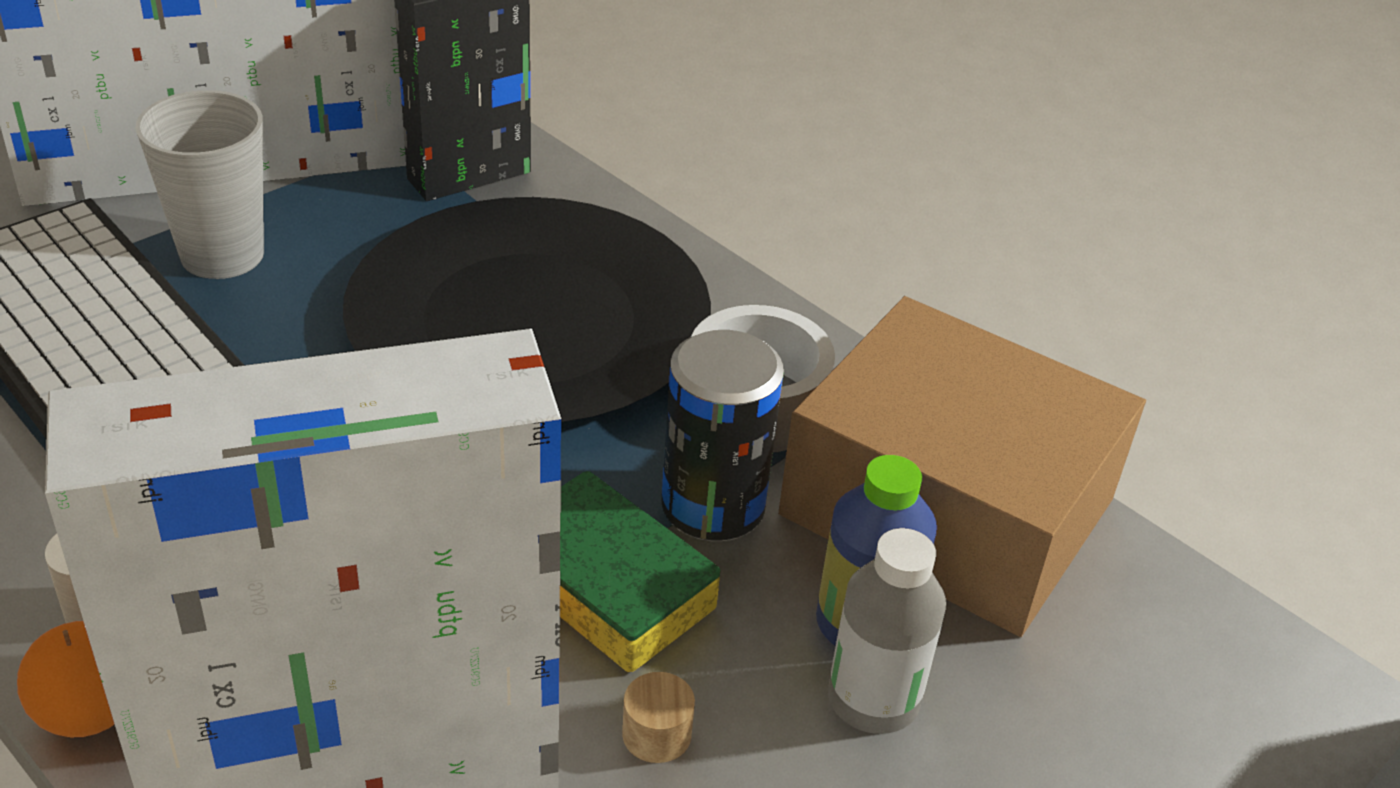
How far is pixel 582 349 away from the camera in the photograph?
1085 millimetres

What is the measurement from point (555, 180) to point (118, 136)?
0.33m

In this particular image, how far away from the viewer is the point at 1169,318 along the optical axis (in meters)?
2.48

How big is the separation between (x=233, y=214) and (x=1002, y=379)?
1.785 ft

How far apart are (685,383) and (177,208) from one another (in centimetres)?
42.2

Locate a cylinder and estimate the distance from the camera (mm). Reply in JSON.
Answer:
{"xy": [658, 717], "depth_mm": 823}

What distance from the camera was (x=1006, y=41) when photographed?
3142 mm

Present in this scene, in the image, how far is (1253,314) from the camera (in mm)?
2501

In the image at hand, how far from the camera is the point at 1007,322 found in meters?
2.44

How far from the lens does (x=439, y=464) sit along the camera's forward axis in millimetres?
592

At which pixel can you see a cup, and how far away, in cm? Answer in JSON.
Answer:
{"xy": [208, 182], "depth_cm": 106.0}

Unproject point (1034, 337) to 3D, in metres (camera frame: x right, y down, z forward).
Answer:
(0.522, -0.088, 2.419)

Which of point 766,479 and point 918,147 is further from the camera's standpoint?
point 918,147

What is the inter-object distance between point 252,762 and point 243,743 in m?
0.01

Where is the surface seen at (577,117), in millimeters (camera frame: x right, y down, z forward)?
(-223, -503, 2818)

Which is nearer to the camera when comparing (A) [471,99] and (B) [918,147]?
(A) [471,99]

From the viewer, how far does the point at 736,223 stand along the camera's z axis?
259.9cm

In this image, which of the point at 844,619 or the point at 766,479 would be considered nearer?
the point at 844,619

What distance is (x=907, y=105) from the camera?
9.600ft
